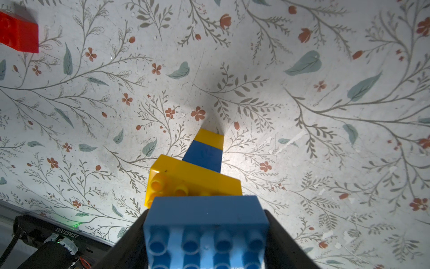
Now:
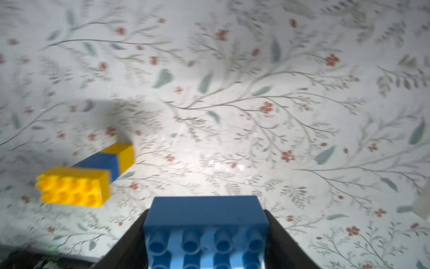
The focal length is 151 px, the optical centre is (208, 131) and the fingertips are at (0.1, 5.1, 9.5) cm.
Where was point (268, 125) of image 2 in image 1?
[417, 163]
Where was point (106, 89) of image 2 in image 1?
[217, 56]
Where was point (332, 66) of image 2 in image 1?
out of view
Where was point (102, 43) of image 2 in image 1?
out of view
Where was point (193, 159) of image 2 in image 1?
[295, 175]
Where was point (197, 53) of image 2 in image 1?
[374, 42]
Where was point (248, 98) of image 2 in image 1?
[410, 123]
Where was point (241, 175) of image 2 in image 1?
[347, 209]
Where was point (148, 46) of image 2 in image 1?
[306, 11]
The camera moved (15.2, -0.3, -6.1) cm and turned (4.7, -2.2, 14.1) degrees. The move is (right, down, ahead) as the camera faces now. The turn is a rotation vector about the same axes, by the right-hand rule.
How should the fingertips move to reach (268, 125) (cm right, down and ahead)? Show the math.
Match in image 1: (417, 163)
Lens distortion: small
With the camera's turn undone = (417, 163) rotated by (-4.7, 2.2, -14.1) degrees = (440, 122)
Shift in x = 440 - 268 = 172 px
Pixels from centre = 440 - 208 = 232 px
Depth = (focal length × move right - pixels from centre × move ahead) / shift = (151 × 15.2 - 232 × (-6.1)) / 172 = (2295.2 - (-1415.2)) / 172 = 3710.4 / 172 = 21.6 cm
Right of the camera = (x - centre x) × depth / focal length = (268 - 208) × 21.6 / 151 = 8.6 cm
Down from the camera = (y - centre y) × depth / focal length = (125 - 131) × 21.6 / 151 = -0.9 cm
From the fingertips = (right, down, depth) - fingertips = (8.6, -0.9, 21.6) - (0.1, 5.1, 9.5) = (8.5, -6.0, 12.1) cm
Between the fingers? no
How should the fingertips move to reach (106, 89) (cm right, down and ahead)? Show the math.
Match in image 1: (217, 56)
Lens distortion: small
With the camera's turn undone = (217, 56) rotated by (-4.7, 2.2, -14.1) degrees = (206, 70)
Shift in x = 206 - 106 = 100 px
Pixels from centre = 206 - 208 = -2 px
Depth = (focal length × move right - pixels from centre × move ahead) / shift = (151 × 15.2 - (-2) × (-6.1)) / 100 = (2295.2 - 12.2) / 100 = 2283 / 100 = 22.8 cm
Right of the camera ≈ -15.3 cm
Down from the camera ≈ -5.9 cm
From the fingertips = (right, down, depth) - fingertips = (-15.3, -5.9, 22.8) - (0.1, 5.1, 9.5) = (-15.4, -11.0, 13.3) cm
Between the fingers? no
